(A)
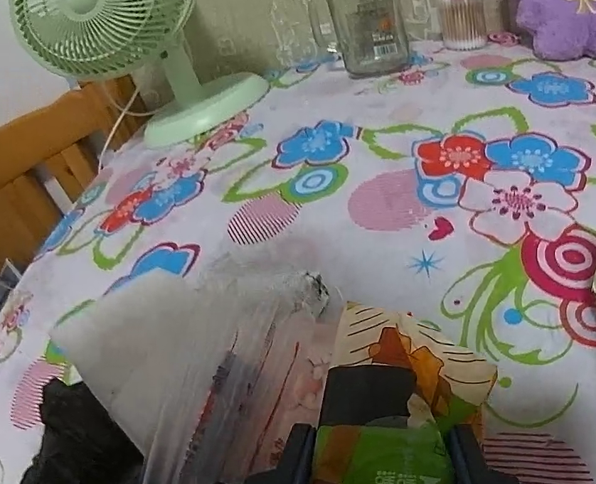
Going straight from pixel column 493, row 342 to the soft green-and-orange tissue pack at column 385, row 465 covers 10 centimeters.
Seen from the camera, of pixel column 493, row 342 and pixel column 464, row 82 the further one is pixel column 464, row 82.
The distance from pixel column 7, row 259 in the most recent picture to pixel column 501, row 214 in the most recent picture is 105 centimeters.
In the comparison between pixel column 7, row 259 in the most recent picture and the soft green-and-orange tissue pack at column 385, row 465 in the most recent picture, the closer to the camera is the soft green-and-orange tissue pack at column 385, row 465 in the most recent picture.
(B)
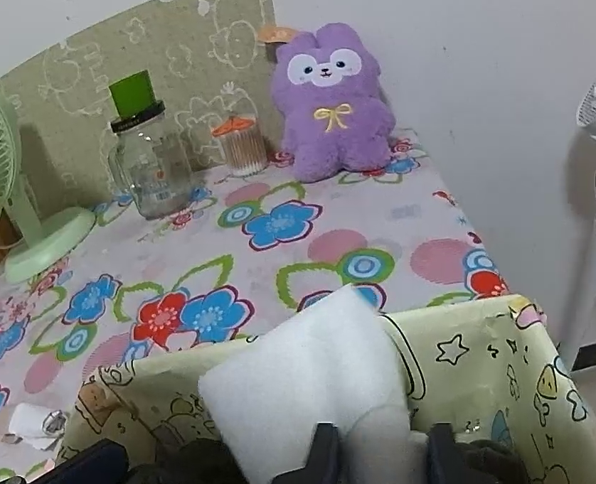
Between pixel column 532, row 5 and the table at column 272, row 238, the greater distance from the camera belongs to pixel column 532, row 5.
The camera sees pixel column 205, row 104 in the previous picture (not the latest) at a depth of 51 centimeters.
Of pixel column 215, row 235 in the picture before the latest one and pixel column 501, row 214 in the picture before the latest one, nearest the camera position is pixel column 501, row 214 in the picture before the latest one.
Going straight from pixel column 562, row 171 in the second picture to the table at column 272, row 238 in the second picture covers 55 centimeters.
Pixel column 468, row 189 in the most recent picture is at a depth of 69 centimeters.
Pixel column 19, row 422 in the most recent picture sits 29 centimeters from the camera.
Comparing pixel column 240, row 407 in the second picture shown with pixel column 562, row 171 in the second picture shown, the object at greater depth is pixel column 562, row 171 in the second picture shown.
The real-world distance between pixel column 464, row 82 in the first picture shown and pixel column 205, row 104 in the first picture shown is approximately 29 centimeters.
